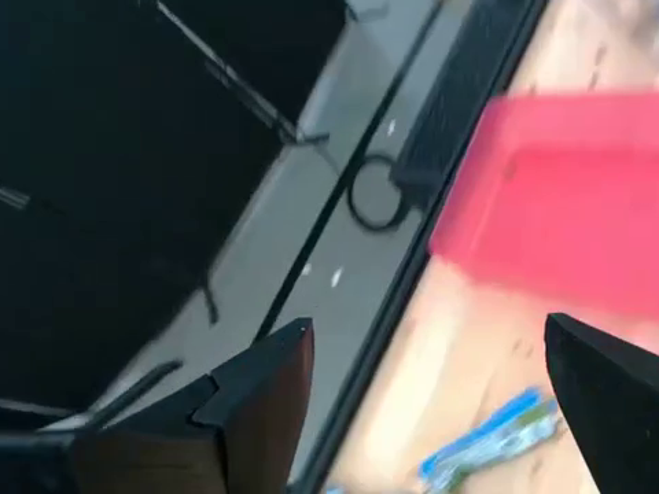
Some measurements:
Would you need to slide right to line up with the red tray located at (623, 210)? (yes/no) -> yes
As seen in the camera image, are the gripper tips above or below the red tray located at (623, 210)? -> below
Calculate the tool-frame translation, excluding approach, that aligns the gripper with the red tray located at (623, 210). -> right by 20.6 centimeters, down by 4.7 centimeters
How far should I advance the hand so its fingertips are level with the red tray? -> about 29.5 centimeters
